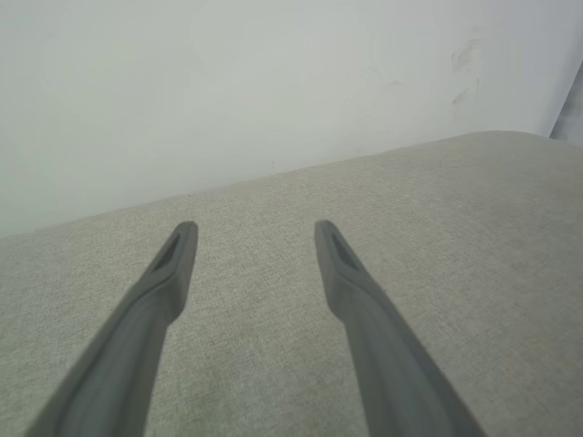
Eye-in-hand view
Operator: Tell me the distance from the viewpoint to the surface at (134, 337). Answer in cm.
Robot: 6.6 cm
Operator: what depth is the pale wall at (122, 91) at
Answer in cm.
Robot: 39.3 cm
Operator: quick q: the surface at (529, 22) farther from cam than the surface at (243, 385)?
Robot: yes
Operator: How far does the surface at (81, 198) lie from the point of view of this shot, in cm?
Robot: 43.1 cm
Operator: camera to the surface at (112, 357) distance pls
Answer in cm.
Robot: 6.1 cm
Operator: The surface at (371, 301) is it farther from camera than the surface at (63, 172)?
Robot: no
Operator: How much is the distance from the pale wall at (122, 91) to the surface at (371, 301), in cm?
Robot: 45.7 cm
